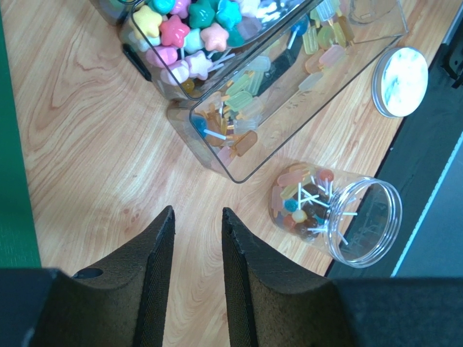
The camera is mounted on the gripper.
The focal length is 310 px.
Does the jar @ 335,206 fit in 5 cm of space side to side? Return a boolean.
false
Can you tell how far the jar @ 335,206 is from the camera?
27.3 cm
